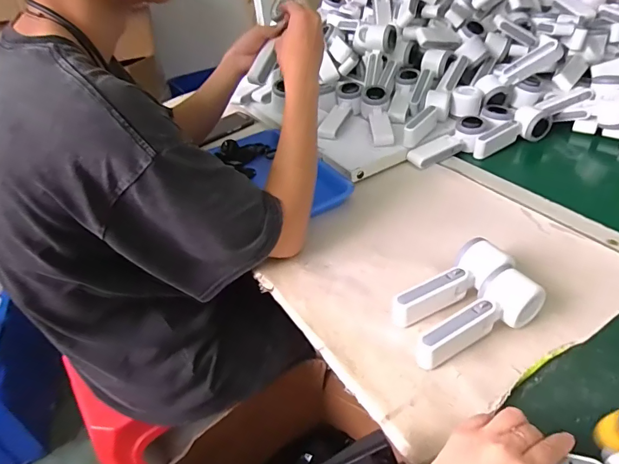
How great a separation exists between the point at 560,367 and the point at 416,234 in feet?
0.844

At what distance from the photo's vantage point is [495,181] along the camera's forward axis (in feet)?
2.443

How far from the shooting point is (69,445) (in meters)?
1.200

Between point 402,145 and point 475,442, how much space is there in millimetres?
578

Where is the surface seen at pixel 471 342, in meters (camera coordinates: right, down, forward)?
(0.182, 0.124, 0.485)

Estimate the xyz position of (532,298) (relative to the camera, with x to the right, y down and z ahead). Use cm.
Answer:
(25.1, 7.5, 48.5)

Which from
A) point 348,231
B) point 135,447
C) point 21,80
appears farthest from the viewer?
point 135,447

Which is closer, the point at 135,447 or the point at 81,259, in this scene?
the point at 81,259

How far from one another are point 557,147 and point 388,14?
0.523 m

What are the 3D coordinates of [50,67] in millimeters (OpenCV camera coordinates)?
(-281, -178, 467)

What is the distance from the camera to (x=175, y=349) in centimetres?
67.2

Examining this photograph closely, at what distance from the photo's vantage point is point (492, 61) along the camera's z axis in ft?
3.073

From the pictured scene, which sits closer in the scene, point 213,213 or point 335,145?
point 213,213

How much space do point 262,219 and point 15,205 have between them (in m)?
0.290

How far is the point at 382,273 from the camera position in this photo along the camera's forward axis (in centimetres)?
61.0

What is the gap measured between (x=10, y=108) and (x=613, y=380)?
70.6cm

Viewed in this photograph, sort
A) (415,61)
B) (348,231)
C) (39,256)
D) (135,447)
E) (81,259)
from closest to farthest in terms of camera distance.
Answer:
1. (39,256)
2. (81,259)
3. (348,231)
4. (135,447)
5. (415,61)

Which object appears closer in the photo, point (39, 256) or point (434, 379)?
point (434, 379)

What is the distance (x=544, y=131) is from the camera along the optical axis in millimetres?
837

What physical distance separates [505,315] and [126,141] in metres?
0.463

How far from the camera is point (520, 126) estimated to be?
32.70 inches

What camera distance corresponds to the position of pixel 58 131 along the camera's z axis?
46.1cm

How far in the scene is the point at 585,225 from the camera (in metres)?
0.634
